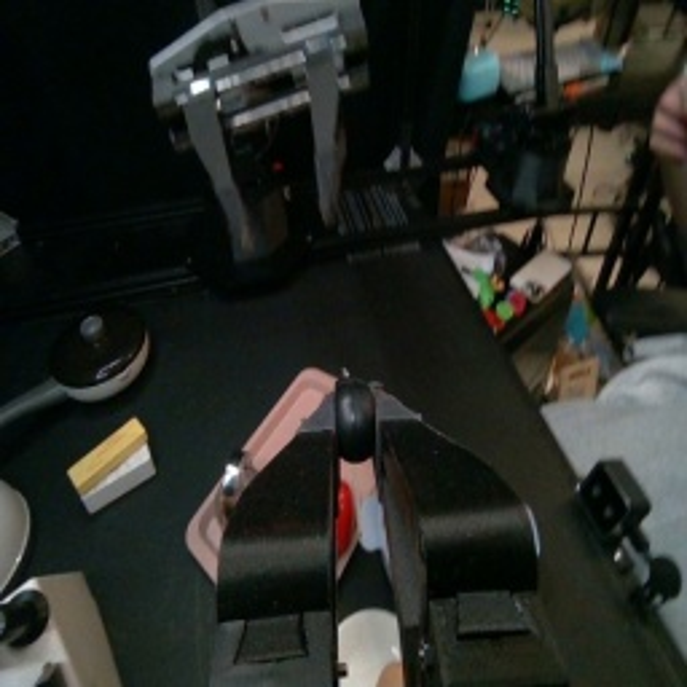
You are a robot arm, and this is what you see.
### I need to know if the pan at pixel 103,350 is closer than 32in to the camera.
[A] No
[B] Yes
[B] Yes

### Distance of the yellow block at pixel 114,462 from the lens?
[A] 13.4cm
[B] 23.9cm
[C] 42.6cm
[C] 42.6cm

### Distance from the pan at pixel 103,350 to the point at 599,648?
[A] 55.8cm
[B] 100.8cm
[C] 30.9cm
[A] 55.8cm

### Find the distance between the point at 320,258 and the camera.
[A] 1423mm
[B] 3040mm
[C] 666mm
[C] 666mm

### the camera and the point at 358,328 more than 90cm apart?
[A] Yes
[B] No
[B] No

